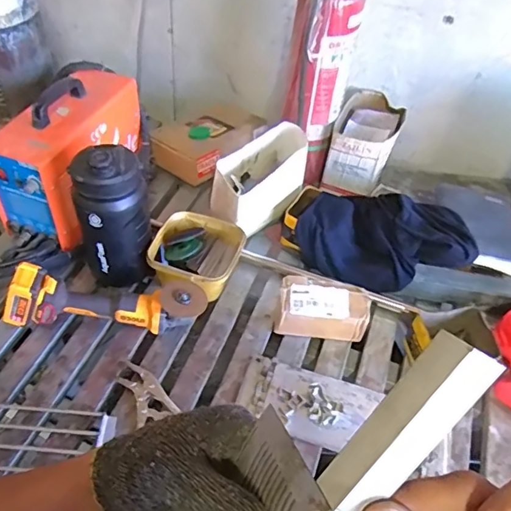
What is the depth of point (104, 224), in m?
0.89
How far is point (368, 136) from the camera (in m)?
1.15
